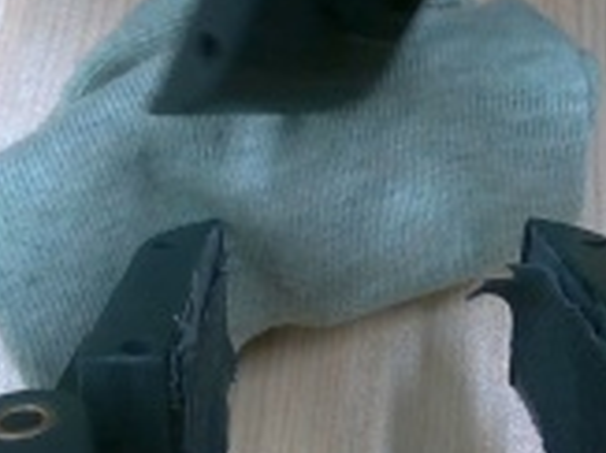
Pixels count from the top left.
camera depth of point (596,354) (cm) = 7.6
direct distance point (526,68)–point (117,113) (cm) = 5.4
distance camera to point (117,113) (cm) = 9.2
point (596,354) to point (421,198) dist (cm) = 3.8
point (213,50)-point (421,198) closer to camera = point (213,50)
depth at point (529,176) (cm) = 10.4
